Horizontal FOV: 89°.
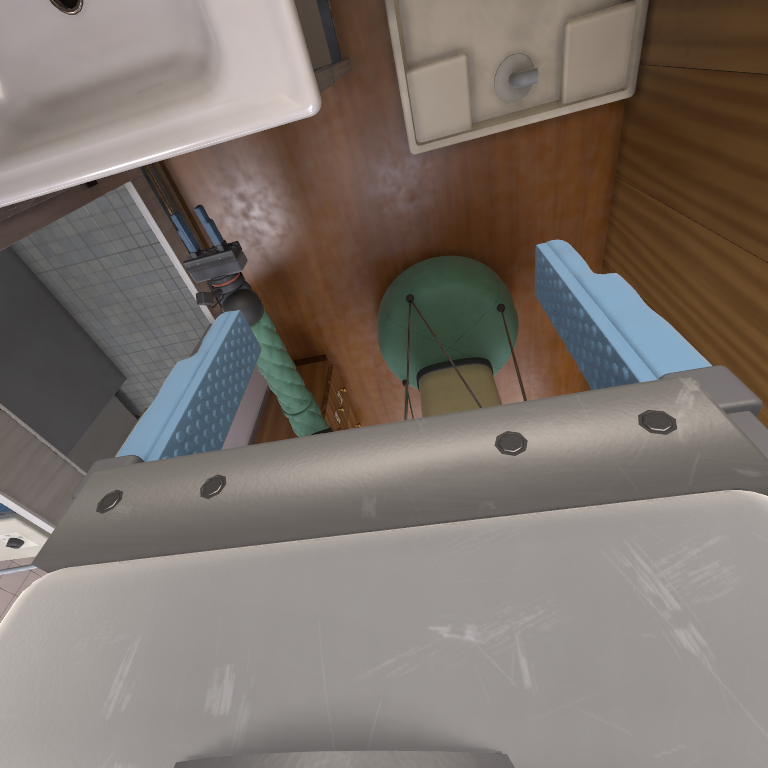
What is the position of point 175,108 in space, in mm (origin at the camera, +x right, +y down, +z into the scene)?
(-261, -344, 485)

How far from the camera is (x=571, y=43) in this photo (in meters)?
1.002

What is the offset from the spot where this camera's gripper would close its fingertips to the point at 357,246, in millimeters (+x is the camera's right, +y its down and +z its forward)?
(-96, -464, 1249)

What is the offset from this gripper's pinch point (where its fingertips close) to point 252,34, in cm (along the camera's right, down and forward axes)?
(-14.9, -36.2, 28.7)

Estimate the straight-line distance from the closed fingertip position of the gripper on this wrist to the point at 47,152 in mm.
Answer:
640

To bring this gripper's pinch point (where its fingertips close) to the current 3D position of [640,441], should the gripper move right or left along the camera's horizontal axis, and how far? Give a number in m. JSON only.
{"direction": "right", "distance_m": 0.036}

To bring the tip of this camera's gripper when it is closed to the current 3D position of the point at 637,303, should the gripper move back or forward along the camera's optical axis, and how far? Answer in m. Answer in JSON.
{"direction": "back", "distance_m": 0.052}

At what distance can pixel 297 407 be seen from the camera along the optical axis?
3.530ft

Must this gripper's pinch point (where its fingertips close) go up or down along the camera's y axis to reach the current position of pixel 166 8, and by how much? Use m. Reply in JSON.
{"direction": "up", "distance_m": 0.443}

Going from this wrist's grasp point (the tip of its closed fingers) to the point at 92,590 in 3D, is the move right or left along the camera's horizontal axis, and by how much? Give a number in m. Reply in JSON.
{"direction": "left", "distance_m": 0.043}

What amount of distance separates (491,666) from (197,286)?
4.958ft

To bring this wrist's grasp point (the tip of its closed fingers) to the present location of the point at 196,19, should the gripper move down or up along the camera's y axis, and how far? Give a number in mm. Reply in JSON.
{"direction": "up", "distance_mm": 421}

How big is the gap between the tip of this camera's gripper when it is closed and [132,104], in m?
0.604

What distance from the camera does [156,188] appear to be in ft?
3.952

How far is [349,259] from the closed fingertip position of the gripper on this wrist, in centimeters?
135.6

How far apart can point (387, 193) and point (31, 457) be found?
1.161 m

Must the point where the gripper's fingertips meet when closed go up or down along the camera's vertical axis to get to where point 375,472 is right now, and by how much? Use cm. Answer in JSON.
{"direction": "down", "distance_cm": 4.6}

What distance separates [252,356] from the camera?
6.07 inches

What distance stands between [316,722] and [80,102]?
0.783m

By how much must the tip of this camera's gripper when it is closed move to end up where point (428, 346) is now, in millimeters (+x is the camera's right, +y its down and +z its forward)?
(163, -106, 1272)
